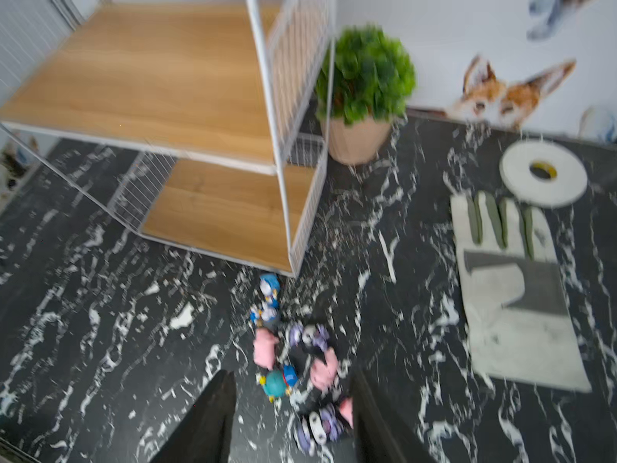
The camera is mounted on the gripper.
**Up or down, in the image from the gripper's camera, to point the fingers at the potted plant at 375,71? Tell me briefly.**
Up in the wrist-cam view.

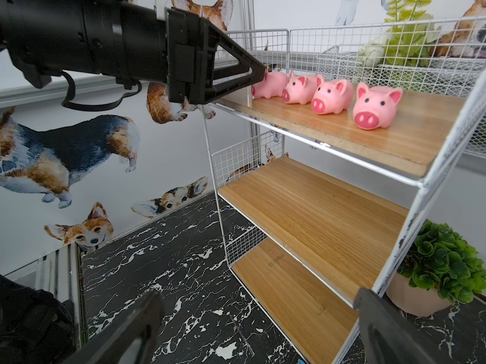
**Up or down, in the image from the gripper's camera, to point the fingers at the pink pig at 376,104? Tell me briefly.**
Up in the wrist-cam view.

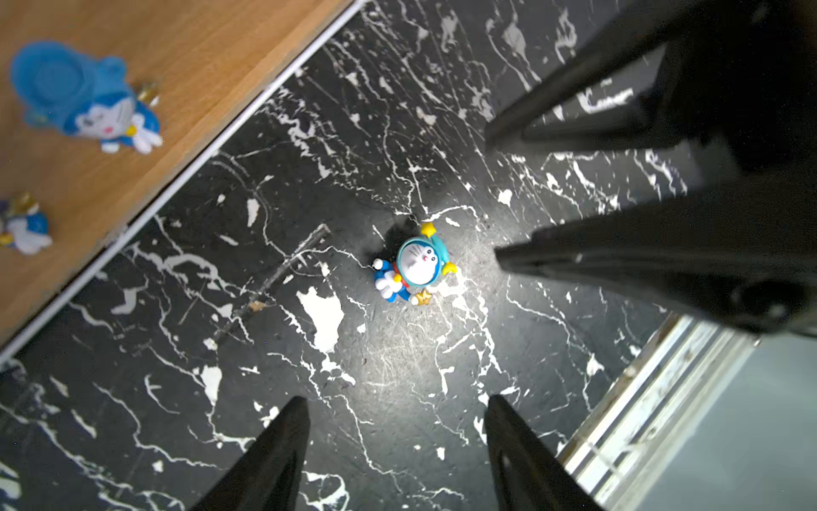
**Up or down, in the image from the gripper's camera, to point the fingers at the teal-hooded blue-and-white toy at 75,93? Tell me briefly.**
Up in the wrist-cam view.

